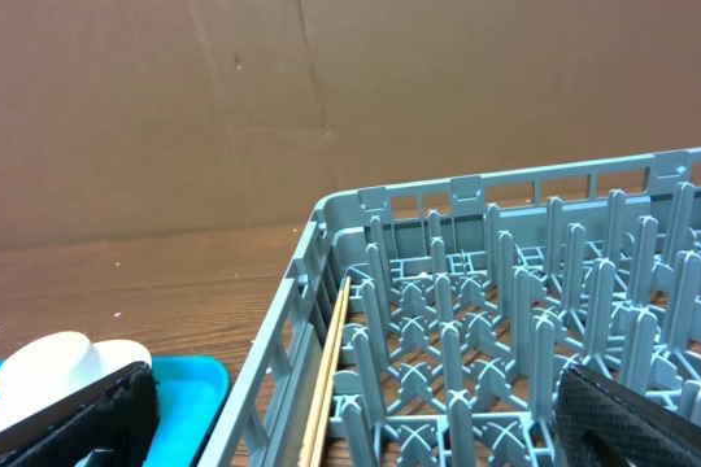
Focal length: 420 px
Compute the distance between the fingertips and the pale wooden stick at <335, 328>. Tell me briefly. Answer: Around 10.4 inches to the pale wooden stick at <335, 328>.
